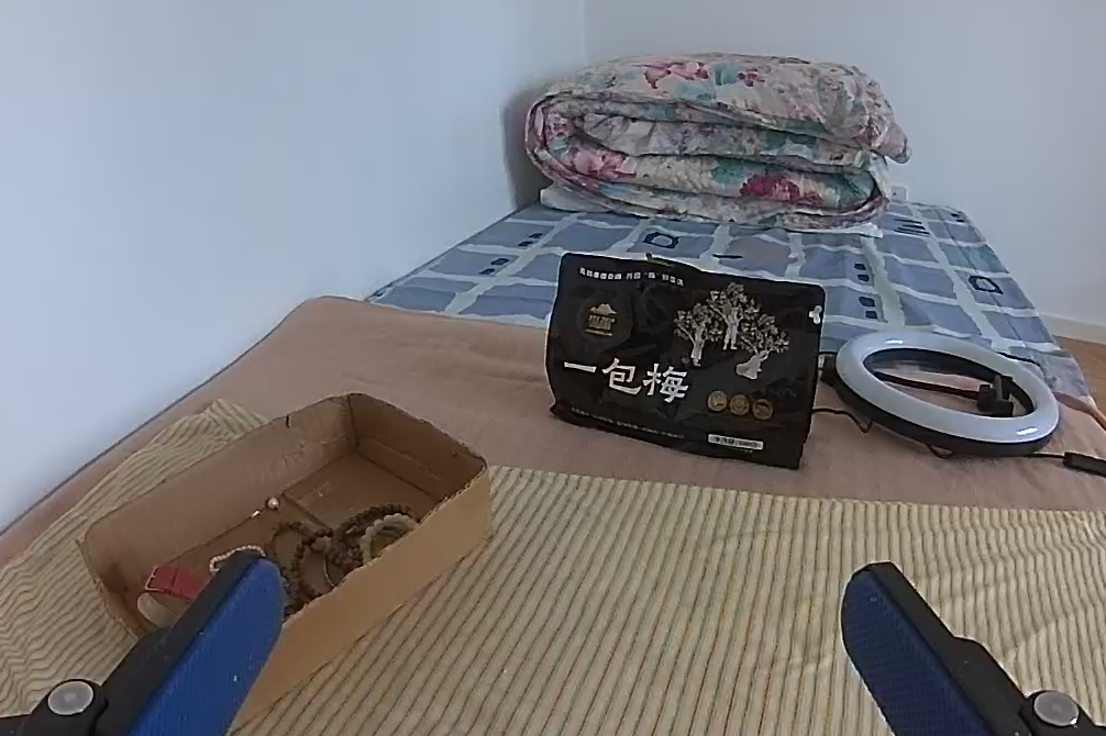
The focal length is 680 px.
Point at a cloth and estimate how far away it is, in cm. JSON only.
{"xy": [694, 135], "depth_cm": 122.7}
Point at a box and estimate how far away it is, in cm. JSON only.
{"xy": [333, 458], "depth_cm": 54.0}
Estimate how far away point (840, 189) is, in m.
1.181
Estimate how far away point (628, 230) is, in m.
1.231
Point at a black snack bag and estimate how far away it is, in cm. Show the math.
Location: (670, 354)
Endpoints: (549, 335), (816, 379)
Apparent size = √((816 - 549)² + (379 - 335)²) = 271 px
Actual size ≈ 23.4 cm
Depth = focal length · actual size / apparent size = 680 · 23.4 / 271 = 58.7 cm
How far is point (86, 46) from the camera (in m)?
0.472
